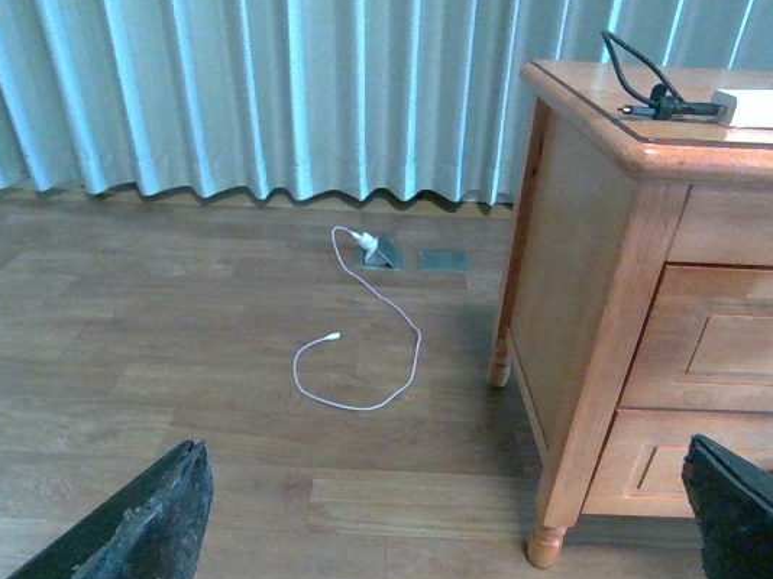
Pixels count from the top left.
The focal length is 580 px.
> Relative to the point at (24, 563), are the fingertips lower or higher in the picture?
higher
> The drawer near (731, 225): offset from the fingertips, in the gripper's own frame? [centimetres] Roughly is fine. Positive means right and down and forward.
[+26, +7, +34]
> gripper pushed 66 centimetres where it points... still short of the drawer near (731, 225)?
no
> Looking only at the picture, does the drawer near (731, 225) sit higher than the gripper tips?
yes
